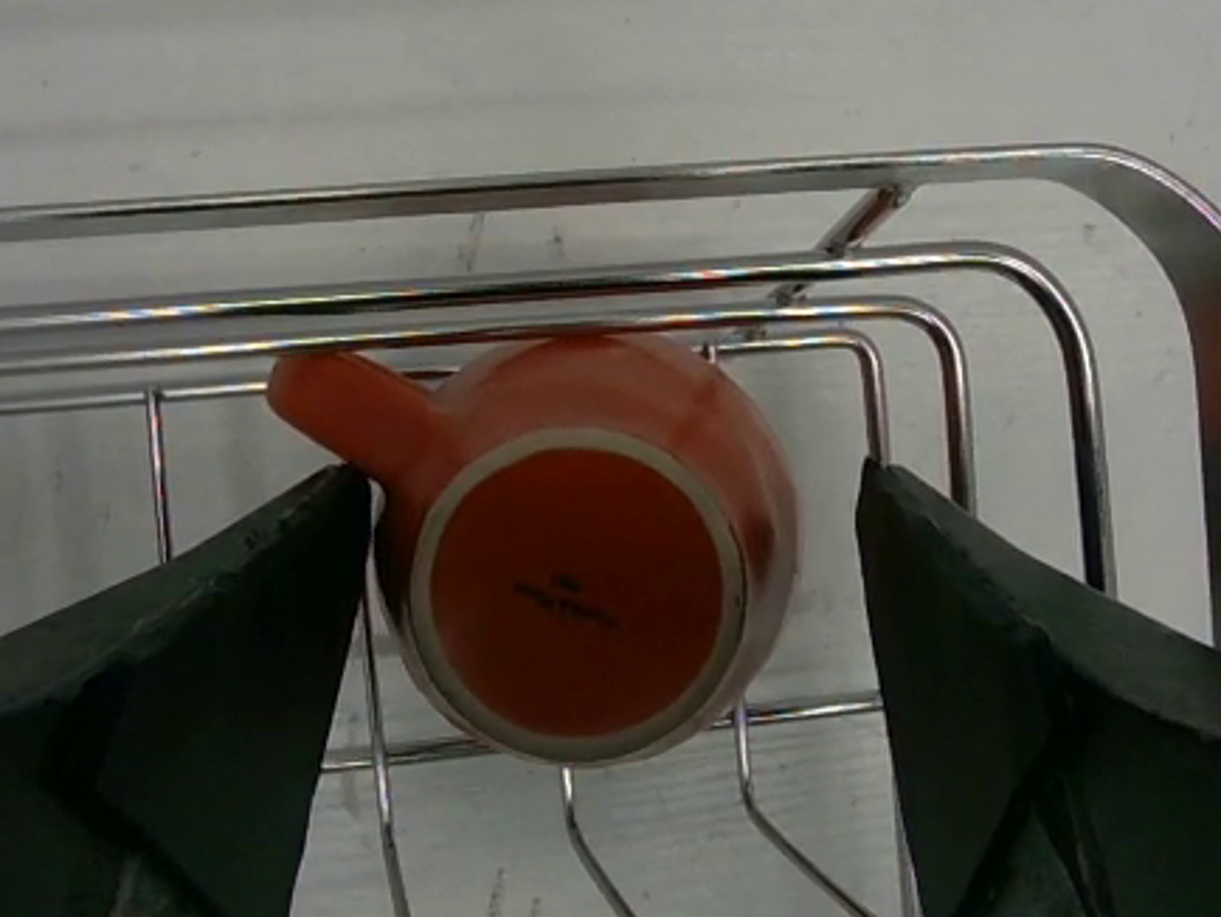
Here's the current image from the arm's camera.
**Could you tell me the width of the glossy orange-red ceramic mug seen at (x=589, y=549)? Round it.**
5 centimeters

